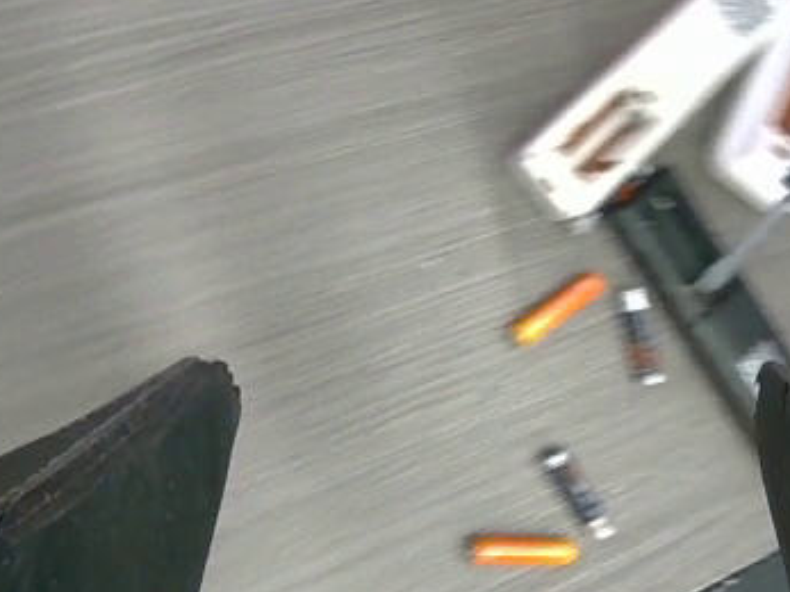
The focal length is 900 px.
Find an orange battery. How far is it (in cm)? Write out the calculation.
Location: (590, 285)
Edges: (514, 340), (601, 277)
Apparent size = √((601 − 514)² + (340 − 277)²) = 107 px
Real size ≈ 4.5 cm
Depth = focal length × real size ÷ apparent size = 900 × 4.5 ÷ 107 = 37.9 cm
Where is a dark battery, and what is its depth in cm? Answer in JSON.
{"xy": [561, 465], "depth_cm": 36.1}
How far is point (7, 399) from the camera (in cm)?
29.0
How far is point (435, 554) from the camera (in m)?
0.34
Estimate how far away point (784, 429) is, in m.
0.14
